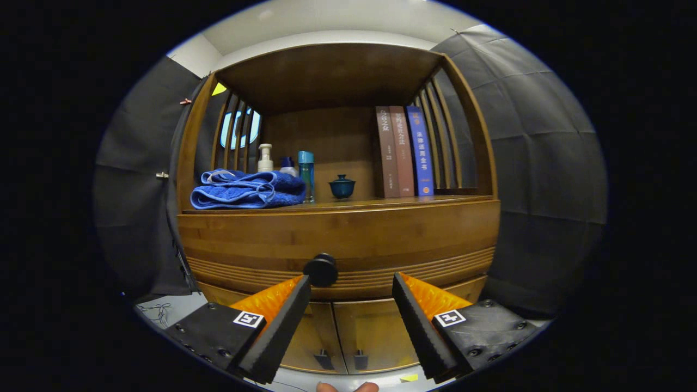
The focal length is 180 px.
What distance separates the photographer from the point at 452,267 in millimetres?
212

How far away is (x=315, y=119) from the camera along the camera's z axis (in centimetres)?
54.6

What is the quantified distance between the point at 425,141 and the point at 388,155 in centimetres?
10.5

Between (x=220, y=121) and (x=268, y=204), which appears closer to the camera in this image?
(x=268, y=204)

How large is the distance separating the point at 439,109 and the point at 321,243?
44.3 cm

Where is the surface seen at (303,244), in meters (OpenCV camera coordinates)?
(-0.061, 0.057, 0.205)

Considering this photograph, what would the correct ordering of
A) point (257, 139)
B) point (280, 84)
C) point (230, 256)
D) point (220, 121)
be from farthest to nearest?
point (257, 139)
point (280, 84)
point (220, 121)
point (230, 256)

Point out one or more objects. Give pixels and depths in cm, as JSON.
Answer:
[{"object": "countertop", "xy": [349, 204], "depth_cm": 21.9}]

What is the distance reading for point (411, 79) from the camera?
1.153ft

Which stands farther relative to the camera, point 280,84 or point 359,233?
point 280,84

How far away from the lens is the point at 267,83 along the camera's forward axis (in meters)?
0.327

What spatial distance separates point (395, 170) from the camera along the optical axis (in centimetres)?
40.1

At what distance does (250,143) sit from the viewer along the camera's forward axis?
1.607 feet

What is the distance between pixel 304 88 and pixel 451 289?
632 millimetres

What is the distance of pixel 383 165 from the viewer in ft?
1.316

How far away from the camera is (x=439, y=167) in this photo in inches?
15.42

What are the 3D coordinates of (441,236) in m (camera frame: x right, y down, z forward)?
(0.117, 0.051, 0.214)

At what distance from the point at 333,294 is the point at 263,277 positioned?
0.331 ft
